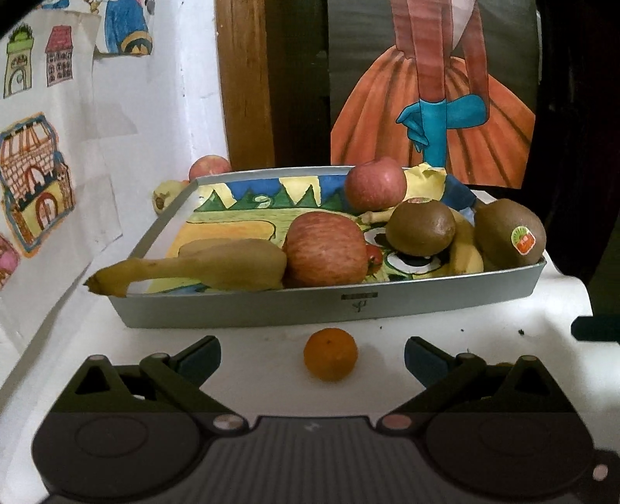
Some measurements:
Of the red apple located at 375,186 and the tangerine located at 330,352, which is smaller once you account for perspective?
the tangerine
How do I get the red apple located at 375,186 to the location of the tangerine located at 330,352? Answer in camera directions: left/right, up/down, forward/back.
left: 0.056 m / down: 0.132 m / back: 0.132 m
